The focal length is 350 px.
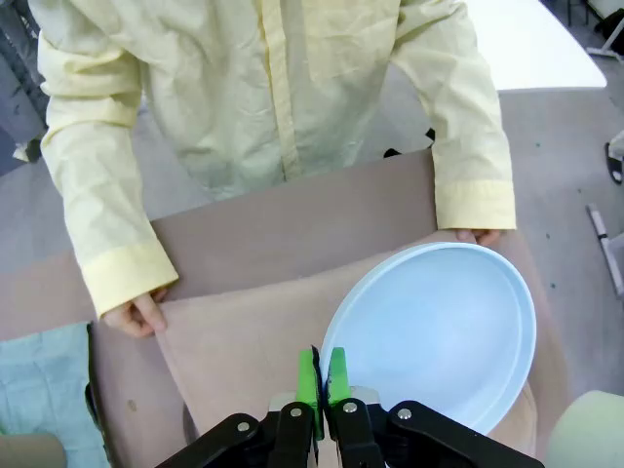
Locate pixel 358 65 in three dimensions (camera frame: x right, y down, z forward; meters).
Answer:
(0.060, -0.202, 0.370)

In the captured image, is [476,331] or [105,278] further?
[105,278]

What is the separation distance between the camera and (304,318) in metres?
0.40

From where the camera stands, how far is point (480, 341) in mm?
146

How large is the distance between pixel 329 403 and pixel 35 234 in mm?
1662

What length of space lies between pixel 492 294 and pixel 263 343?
11.42 inches

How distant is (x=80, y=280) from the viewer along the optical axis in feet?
1.34

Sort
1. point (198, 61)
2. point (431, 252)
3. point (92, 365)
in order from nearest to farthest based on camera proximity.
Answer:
1. point (431, 252)
2. point (198, 61)
3. point (92, 365)

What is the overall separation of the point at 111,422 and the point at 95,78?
40.5 centimetres

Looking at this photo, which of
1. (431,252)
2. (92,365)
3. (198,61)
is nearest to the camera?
(431,252)

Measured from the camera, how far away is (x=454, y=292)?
0.14 meters

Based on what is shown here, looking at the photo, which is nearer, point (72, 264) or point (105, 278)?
point (105, 278)

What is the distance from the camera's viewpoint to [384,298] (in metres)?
0.14

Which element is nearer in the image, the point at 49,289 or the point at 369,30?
the point at 369,30

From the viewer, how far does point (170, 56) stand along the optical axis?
289 mm

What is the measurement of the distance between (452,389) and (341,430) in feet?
0.28

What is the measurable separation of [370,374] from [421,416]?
55mm

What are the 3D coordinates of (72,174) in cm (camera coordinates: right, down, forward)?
(-25.4, -7.3, 32.2)

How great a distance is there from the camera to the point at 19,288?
0.39 meters

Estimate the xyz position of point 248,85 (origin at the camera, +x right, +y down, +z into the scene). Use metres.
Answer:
(-0.061, -0.164, 0.344)

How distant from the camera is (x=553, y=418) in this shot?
0.40 m

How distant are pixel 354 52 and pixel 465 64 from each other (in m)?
0.14

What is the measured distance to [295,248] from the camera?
45.2 centimetres
